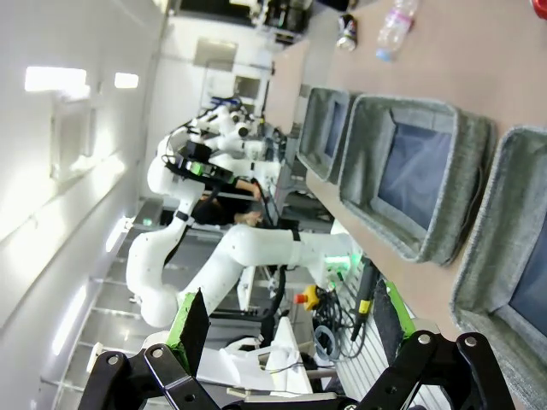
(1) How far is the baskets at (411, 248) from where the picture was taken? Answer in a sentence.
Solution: It's 0.41 meters away.
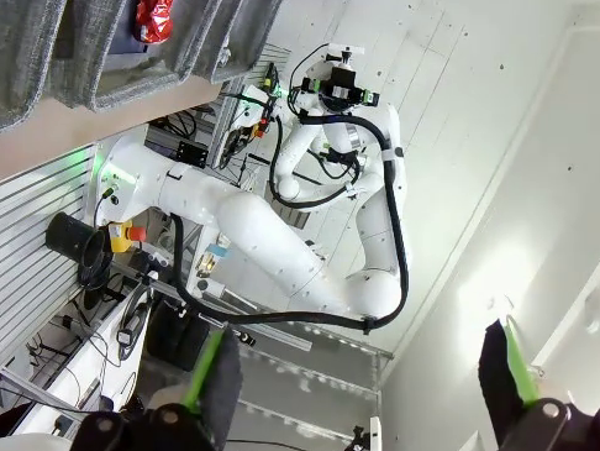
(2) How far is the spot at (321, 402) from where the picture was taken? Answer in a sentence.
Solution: It's 3.66 meters away.
